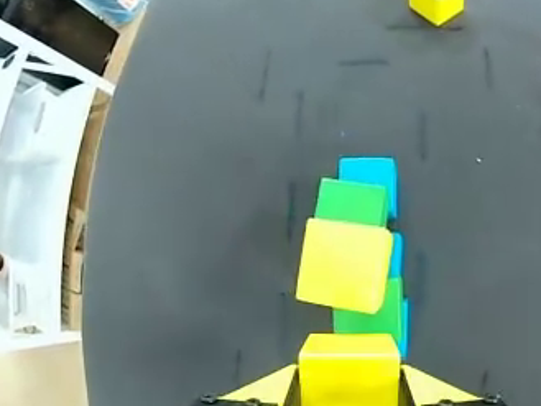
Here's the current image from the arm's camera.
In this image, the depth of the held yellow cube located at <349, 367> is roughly 94 millimeters.
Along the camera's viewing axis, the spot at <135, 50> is 334 millimeters out.
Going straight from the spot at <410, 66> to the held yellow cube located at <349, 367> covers 201 millimeters.
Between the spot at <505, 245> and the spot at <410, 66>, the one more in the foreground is the spot at <505, 245>.
